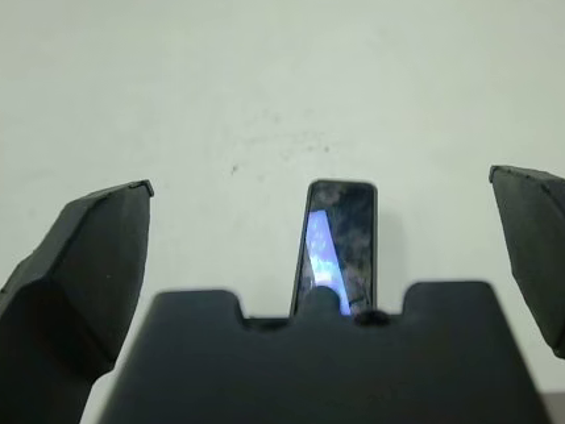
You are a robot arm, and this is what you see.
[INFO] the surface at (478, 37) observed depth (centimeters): 24.1
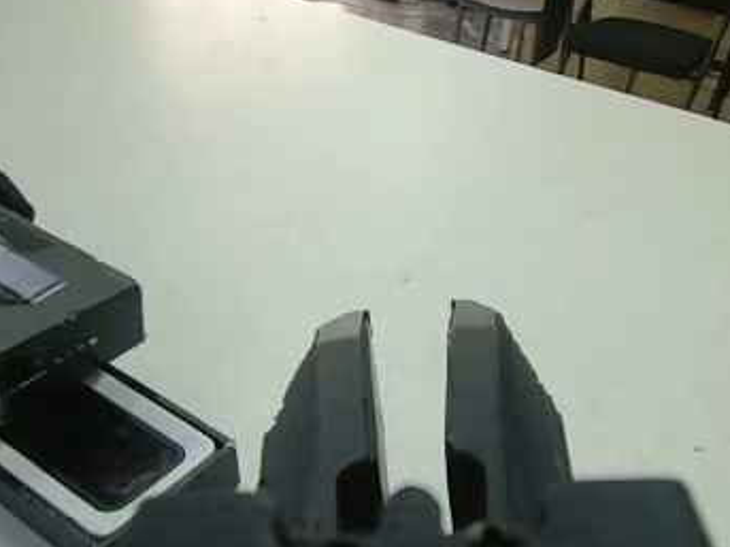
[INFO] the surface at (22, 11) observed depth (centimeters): 64.2
